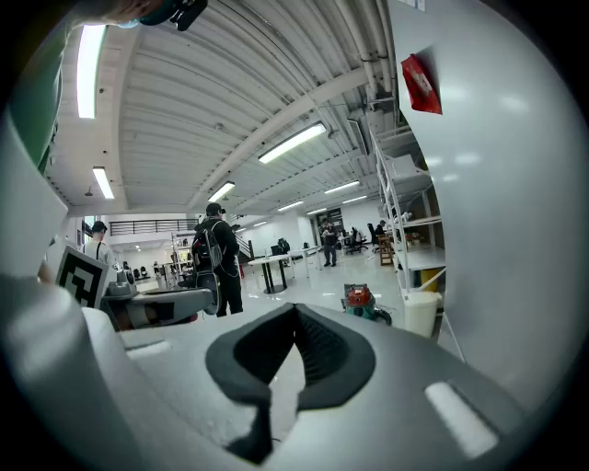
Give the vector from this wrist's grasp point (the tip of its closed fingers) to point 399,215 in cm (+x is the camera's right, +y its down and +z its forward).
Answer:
(91.1, -22.5, 94.2)

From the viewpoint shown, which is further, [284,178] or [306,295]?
[284,178]

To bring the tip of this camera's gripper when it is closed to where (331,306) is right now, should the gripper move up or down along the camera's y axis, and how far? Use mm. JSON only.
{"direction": "down", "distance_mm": 998}

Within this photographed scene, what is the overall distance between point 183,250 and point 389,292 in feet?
16.68

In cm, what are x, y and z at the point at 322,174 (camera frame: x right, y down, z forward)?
(80.1, -190.3, 407.4)

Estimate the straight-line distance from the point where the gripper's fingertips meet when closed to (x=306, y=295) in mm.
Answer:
2628

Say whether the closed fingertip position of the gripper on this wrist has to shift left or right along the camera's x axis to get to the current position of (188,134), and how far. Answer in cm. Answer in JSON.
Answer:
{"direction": "left", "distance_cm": 166.6}

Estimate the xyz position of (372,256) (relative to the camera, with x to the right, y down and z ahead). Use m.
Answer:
(2.704, 0.752, 4.587)

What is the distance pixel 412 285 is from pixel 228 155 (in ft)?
12.09

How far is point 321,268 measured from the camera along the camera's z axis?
14.576 feet

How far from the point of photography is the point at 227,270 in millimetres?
1394

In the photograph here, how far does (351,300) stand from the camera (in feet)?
4.14

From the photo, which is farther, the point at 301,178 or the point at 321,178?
the point at 321,178

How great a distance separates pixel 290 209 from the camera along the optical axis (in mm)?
5338

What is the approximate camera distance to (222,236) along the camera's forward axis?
1.37 meters

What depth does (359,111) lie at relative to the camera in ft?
5.08

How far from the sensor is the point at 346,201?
5.11m

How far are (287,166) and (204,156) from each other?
1927 millimetres

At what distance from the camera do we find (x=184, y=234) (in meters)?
3.53

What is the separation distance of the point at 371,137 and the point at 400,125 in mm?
652

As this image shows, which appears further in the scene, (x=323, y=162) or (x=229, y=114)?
(x=323, y=162)

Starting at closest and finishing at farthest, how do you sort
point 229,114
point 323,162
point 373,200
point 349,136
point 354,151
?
point 229,114
point 349,136
point 354,151
point 323,162
point 373,200

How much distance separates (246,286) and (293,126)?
3.95 metres

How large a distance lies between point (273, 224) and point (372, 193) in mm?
4106

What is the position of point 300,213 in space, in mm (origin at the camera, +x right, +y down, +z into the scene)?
(142, -838, 5367)

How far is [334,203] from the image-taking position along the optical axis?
520.6cm

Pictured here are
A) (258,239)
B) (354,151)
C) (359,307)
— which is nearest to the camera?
(359,307)
